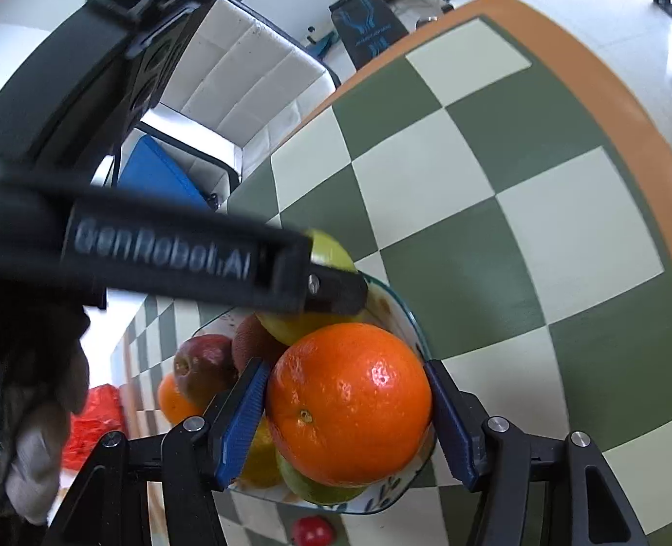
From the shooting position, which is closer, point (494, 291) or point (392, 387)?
point (392, 387)

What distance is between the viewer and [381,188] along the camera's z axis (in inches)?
7.61

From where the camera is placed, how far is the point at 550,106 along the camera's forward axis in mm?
125

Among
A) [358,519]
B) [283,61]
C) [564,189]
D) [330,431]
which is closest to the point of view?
[330,431]

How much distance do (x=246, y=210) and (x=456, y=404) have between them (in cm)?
27.0

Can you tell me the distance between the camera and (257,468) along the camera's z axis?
6.39 inches

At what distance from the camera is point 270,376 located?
0.333ft

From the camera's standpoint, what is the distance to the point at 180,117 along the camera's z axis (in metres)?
0.890

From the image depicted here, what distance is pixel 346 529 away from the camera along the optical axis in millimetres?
163

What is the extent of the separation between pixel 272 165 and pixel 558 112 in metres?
0.246

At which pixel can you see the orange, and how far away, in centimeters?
(349, 404), 7.8 centimeters

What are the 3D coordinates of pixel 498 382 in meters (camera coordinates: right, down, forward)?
(0.082, 0.054, 0.129)

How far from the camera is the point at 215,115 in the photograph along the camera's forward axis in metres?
0.808

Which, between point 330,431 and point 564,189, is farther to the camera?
point 564,189

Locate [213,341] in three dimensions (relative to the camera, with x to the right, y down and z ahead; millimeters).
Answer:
(-97, 53, 217)

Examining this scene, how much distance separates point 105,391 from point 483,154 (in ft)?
3.155

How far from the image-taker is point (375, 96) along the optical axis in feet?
0.688

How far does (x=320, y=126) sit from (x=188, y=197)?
2.493 ft
